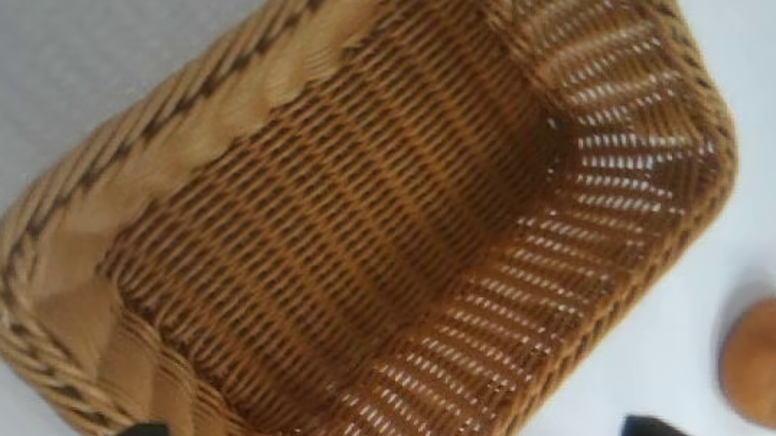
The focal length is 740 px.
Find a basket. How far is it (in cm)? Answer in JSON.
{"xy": [339, 254], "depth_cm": 35.5}
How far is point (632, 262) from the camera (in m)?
0.34
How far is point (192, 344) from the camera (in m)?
0.33
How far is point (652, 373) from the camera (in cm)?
48.0
